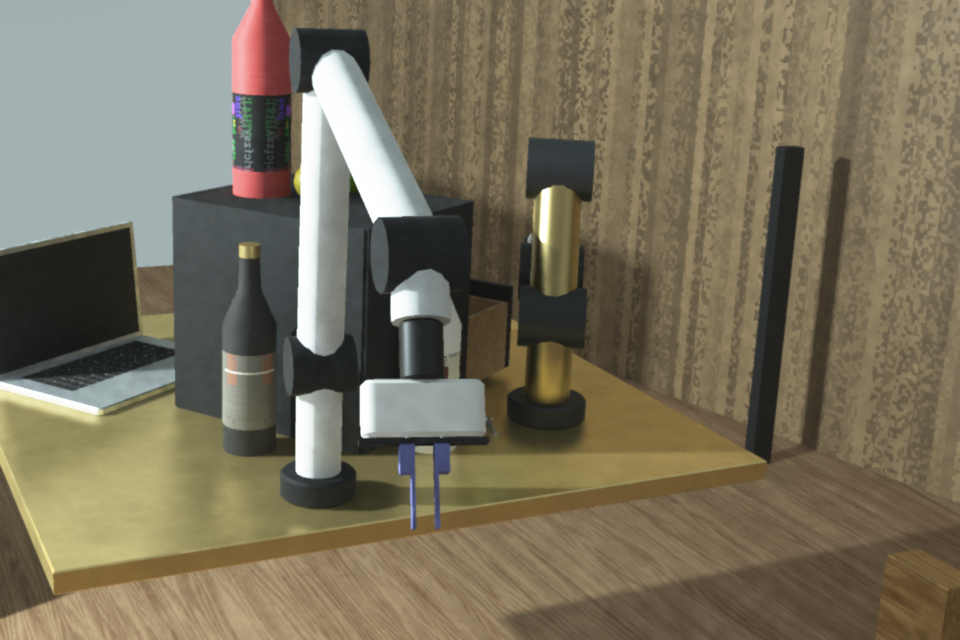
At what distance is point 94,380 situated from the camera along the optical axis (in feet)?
7.213

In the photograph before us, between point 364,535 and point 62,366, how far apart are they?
77.1cm

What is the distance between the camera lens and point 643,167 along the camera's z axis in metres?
4.999

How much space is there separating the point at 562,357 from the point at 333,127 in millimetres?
693

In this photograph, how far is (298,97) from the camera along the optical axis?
673.3 cm

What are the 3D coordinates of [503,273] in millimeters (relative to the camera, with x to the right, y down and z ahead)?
(98, -194, 5699)

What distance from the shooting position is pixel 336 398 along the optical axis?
5.817ft

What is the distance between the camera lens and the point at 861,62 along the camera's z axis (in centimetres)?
422.6

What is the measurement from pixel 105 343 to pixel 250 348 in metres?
0.581

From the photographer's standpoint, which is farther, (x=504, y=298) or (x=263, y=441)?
(x=504, y=298)

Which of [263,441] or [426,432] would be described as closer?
[426,432]

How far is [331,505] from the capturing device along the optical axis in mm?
1782

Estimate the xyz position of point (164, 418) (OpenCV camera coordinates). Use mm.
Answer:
(-480, 150, 2082)

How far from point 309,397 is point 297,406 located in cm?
3.1

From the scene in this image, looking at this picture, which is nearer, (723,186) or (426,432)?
(426,432)

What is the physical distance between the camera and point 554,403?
2123 millimetres

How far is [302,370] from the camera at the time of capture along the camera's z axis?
173.3 cm
